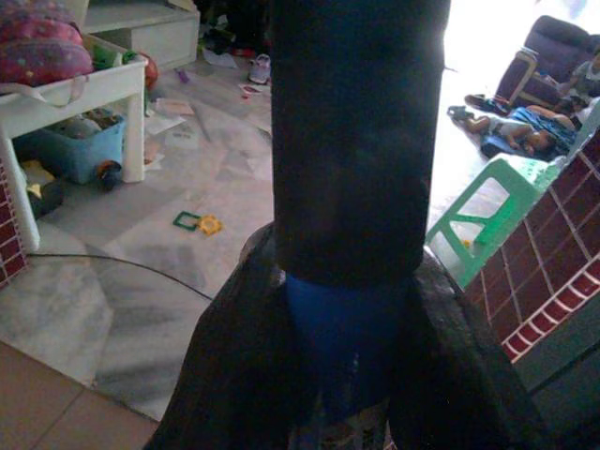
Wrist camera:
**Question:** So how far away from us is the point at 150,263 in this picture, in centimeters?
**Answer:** Close to 105.6 centimeters.

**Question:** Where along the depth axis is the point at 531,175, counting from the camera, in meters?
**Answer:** 1.138 meters.

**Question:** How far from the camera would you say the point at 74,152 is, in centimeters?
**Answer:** About 113.3 centimeters from the camera.

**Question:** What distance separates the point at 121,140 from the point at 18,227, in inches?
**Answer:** It's about 19.7 inches.

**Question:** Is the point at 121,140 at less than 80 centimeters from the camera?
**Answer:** no

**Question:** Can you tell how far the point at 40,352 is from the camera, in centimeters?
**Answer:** 81.7 centimeters, roughly.

